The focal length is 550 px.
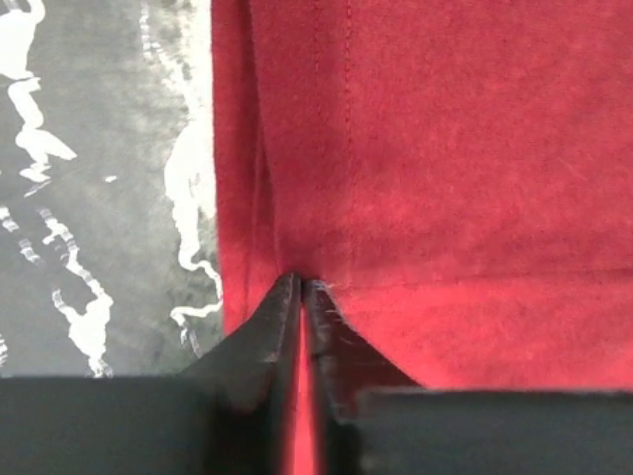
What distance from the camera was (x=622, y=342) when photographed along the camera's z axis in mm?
178

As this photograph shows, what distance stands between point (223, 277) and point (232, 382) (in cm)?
8.5

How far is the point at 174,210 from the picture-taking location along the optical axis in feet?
0.50

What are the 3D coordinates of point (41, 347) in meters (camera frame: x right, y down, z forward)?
(-0.095, 0.038, 0.189)

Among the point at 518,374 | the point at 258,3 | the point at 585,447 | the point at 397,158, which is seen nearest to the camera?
the point at 585,447

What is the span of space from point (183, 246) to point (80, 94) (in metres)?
0.05

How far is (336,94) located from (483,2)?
0.122 feet

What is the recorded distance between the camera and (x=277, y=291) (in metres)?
0.13

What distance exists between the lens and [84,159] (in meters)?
0.14

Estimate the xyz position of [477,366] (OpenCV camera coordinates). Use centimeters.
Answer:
(5.4, 4.3, 18.4)

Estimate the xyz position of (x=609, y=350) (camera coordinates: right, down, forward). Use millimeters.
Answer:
(96, 37, 181)

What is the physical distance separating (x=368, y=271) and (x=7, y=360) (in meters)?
0.13

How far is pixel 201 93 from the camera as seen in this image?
0.13 meters

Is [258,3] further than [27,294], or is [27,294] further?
[27,294]

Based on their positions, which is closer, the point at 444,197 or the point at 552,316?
the point at 444,197

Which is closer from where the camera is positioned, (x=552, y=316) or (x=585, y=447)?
(x=585, y=447)

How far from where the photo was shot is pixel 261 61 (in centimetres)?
12.2

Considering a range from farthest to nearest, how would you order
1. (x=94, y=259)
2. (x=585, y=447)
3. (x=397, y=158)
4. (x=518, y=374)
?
(x=518, y=374) → (x=94, y=259) → (x=397, y=158) → (x=585, y=447)

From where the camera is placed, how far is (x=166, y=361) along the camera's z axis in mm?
192

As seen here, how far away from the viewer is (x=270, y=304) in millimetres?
119

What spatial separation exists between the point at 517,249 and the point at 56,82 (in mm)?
128

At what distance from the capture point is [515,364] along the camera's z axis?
184 millimetres
